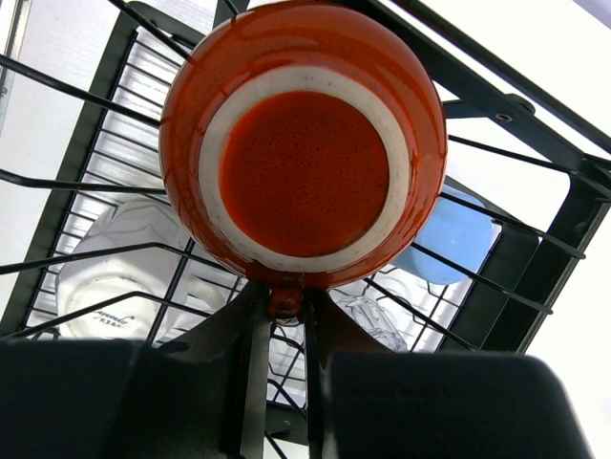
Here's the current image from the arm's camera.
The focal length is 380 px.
Please determine how far apart the spot at (437,280) and the spot at (486,244) are.
[a] 12 millimeters [b] 18 millimeters [c] 41 millimeters [d] 27 millimeters
=> [c] 41 millimeters
whats closer to the camera the spot at (548,173) or the spot at (476,34)
[a] the spot at (476,34) [b] the spot at (548,173)
=> [a] the spot at (476,34)
Which one's further back, the spot at (437,280) or the spot at (303,213)?
[a] the spot at (303,213) [b] the spot at (437,280)
=> [b] the spot at (437,280)
Give me the direct distance from the spot at (232,206) to the spot at (548,173).
[a] 462 millimeters [b] 252 millimeters
=> [a] 462 millimeters
